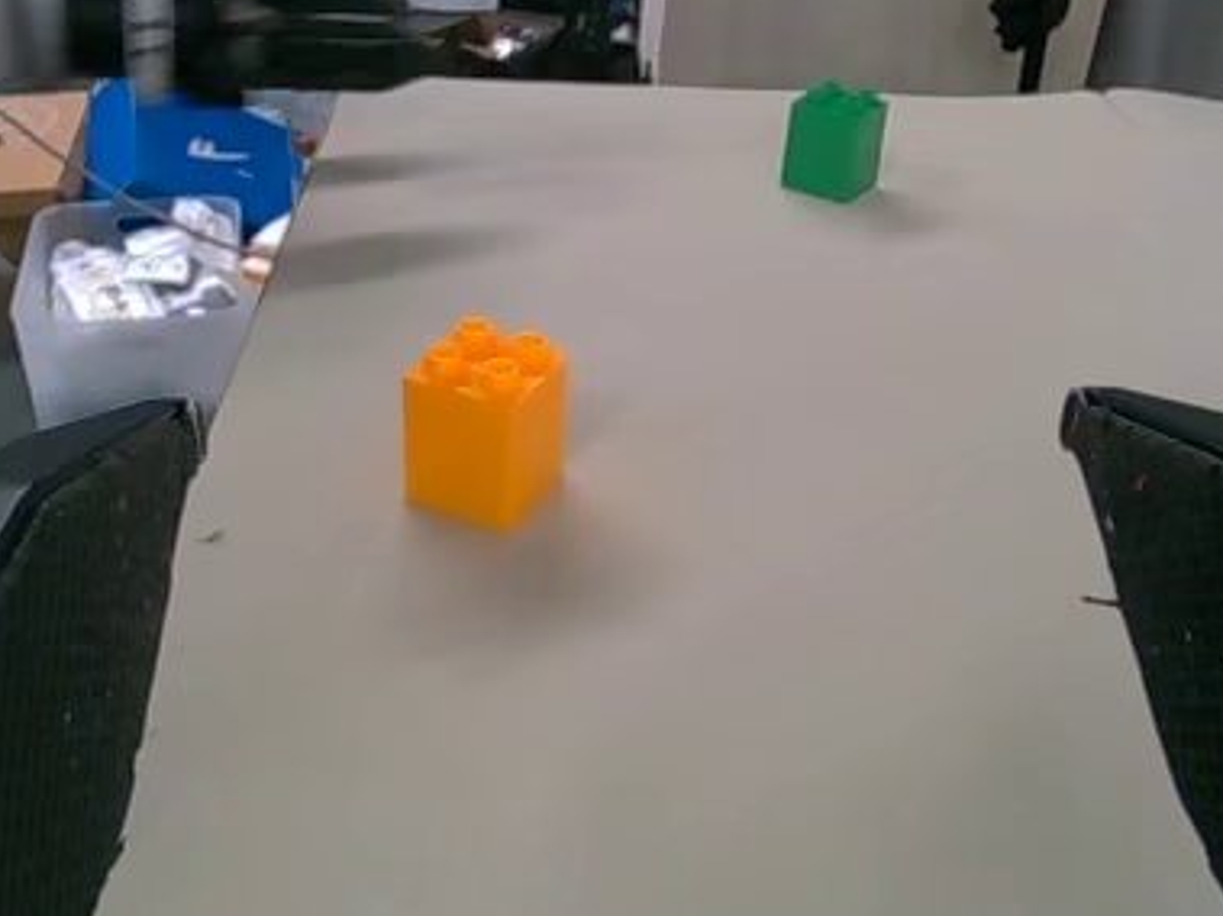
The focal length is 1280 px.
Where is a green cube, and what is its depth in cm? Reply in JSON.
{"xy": [834, 127], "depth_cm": 54.1}
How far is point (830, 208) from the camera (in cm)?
55.4
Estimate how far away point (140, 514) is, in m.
0.090
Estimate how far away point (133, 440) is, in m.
0.093
